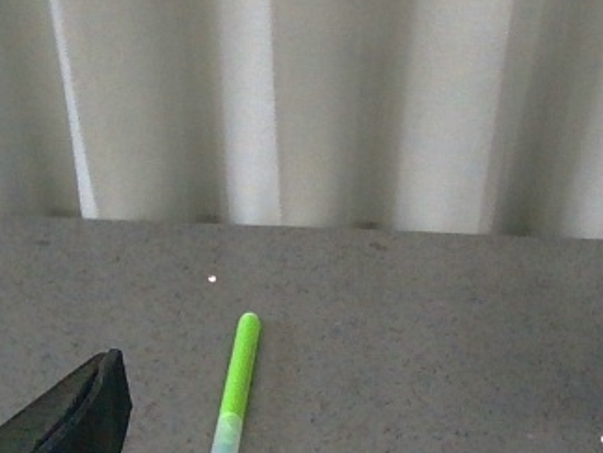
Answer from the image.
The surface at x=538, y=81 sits 61 cm from the camera.
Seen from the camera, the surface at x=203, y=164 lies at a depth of 67 cm.
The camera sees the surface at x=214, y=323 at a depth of 54 cm.
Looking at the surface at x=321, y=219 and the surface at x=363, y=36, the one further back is the surface at x=321, y=219.
